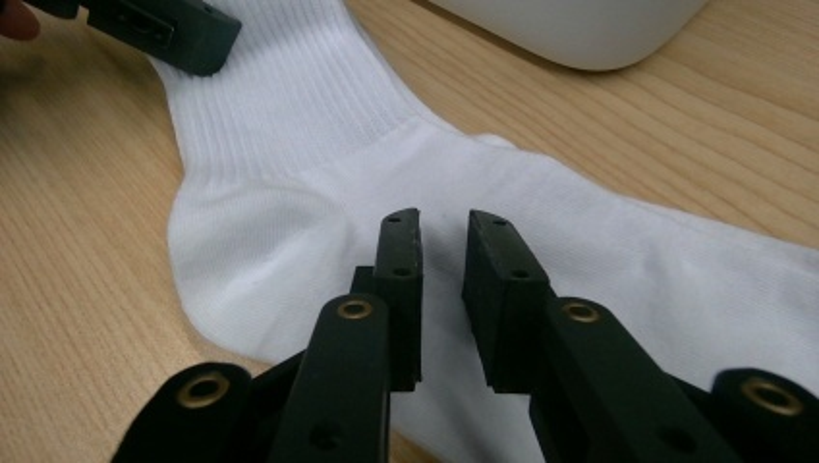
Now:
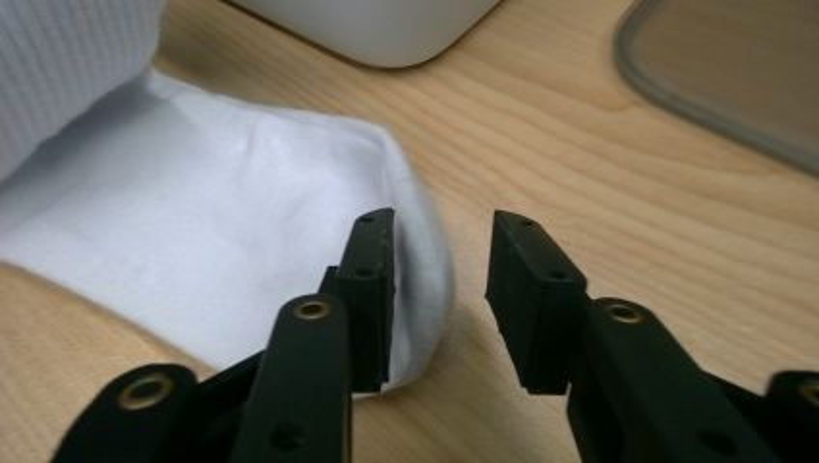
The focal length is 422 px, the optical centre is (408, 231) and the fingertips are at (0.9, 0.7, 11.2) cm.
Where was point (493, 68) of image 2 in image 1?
[706, 78]
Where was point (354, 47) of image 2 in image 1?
[543, 45]
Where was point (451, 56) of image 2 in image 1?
[652, 62]
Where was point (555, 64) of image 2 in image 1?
[782, 77]
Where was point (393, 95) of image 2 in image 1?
[589, 102]
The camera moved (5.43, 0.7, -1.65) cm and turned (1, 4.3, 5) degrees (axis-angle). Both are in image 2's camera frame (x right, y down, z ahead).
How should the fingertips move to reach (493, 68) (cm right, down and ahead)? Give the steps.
In image 1: (706, 78)
Lens distortion: small
Without the rotation = (706, 78) rotated by (-1, -4.3, -5) degrees = (646, 71)
Disparity in x = 646 - 493 = 153 px
Pixels from centre = 646 - 408 = 238 px
Depth = (focal length × move right - pixels from centre × move ahead) / disparity = (422 × 5.43 - 238 × (-1.65)) / 153 = (2291.46 - (-392.7)) / 153 = 2684.16 / 153 = 17.5 cm
Right of the camera = (x - centre x) × depth / focal length = (493 - 408) × 17.5 / 422 = 3.5 cm
Down from the camera = (y - centre y) × depth / focal length = (68 - 231) × 17.5 / 422 = -6.8 cm
Offset = (right, down, depth) - fingertips = (3.5, -6.8, 17.5) - (0.9, 0.7, 11.2) = (2.6, -7.5, 6.3) cm
Between the fingers? no
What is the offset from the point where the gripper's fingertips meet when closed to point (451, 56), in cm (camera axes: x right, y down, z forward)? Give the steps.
In image 1: (652, 62)
Lens distortion: small
Without the rotation = (652, 62) rotated by (-1, -4.3, -5) degrees = (596, 58)
Disparity in x = 596 - 451 = 145 px
Pixels from centre = 596 - 408 = 188 px
Depth = (focal length × move right - pixels from centre × move ahead) / disparity = (422 × 5.43 - 188 × (-1.65)) / 145 = (2291.46 - (-310.2)) / 145 = 2601.66 / 145 = 17.9 cm
Right of the camera = (x - centre x) × depth / focal length = (451 - 408) × 17.9 / 422 = 1.8 cm
Down from the camera = (y - centre y) × depth / focal length = (56 - 231) × 17.9 / 422 = -7.4 cm
Offset = (right, down, depth) - fingertips = (1.8, -7.4, 17.9) - (0.9, 0.7, 11.2) = (0.9, -8.1, 6.7) cm
Between the fingers? no
